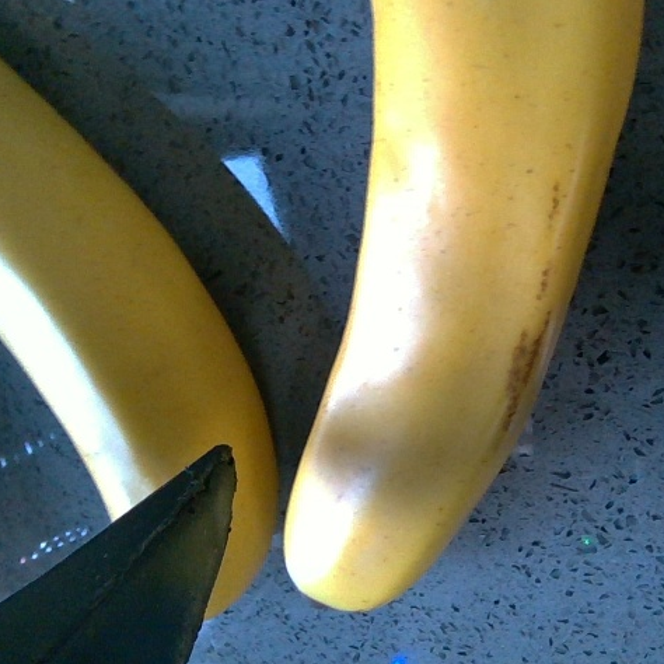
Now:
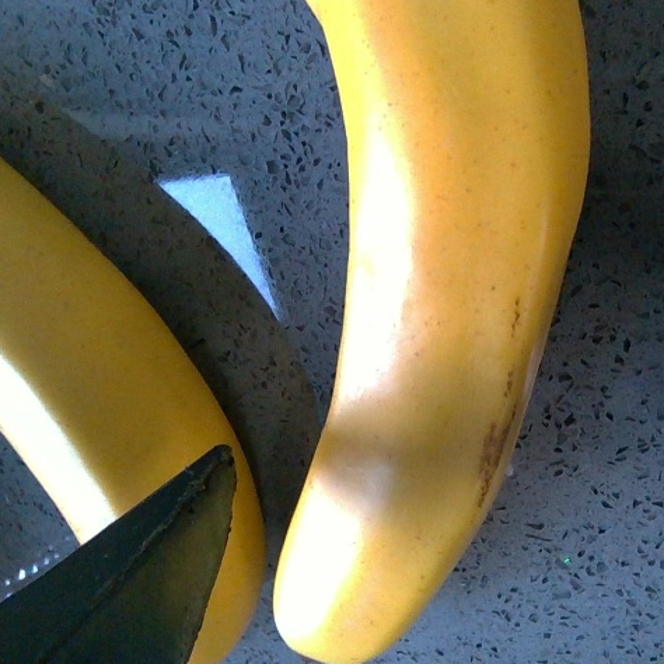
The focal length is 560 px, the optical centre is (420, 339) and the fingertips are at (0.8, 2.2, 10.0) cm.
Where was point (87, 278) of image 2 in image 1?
[105, 202]
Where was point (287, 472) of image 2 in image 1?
[303, 413]
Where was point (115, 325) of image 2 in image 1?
[131, 252]
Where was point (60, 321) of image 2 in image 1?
[74, 241]
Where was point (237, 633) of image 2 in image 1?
[247, 578]
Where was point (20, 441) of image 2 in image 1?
[38, 380]
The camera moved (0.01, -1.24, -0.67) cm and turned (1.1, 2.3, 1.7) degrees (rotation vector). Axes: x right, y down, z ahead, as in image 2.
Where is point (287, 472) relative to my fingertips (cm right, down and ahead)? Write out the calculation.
In image 1: (303, 413)
Lens distortion: small
Without the rotation = (303, 413) rotated by (-1.1, -2.3, -1.7) degrees = (281, 429)
Disparity in y = 429 - 472 = -43 px
Pixels from centre = 429 - 339 = 90 px
Depth = (focal length * move down - pixels from centre * move ahead) / disparity = (560 * (-1.24) - 90 * (-0.67)) / (-43) = (-694.4 - (-60.3)) / (-43) = -634.1 / (-43) = 14.7 cm
Right of the camera = (x - centre x) * depth / focal length = (287 - 420) * 14.7 / 560 = -3.5 cm
Down from the camera = (y - centre y) * depth / focal length = (472 - 339) * 14.7 / 560 = 3.5 cm
Offset = (right, down, depth) - fingertips = (-3.5, 3.5, 14.7) - (0.8, 2.2, 10.0) = (-4.3, 1.3, 4.7) cm
Would the fingertips close on that exact spot? no
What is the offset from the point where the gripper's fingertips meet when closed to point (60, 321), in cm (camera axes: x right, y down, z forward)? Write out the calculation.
In image 1: (74, 241)
Lens distortion: small
Without the rotation = (74, 241) rotated by (-1.1, -2.3, -1.7) degrees = (41, 260)
Disparity in y = 260 - 321 = -61 px
Pixels from centre = 260 - 339 = -79 px
Depth = (focal length * move down - pixels from centre * move ahead) / disparity = (560 * (-1.24) - (-79) * (-0.67)) / (-61) = (-694.4 - 52.93) / (-61) = -747.33 / (-61) = 12.3 cm
Right of the camera = (x - centre x) * depth / focal length = (60 - 420) * 12.3 / 560 = -7.9 cm
Down from the camera = (y - centre y) * depth / focal length = (321 - 339) * 12.3 / 560 = -0.4 cm
Offset = (right, down, depth) - fingertips = (-7.9, -0.4, 12.3) - (0.8, 2.2, 10.0) = (-8.7, -2.6, 2.3) cm
Would the fingertips close on that exact spot? no
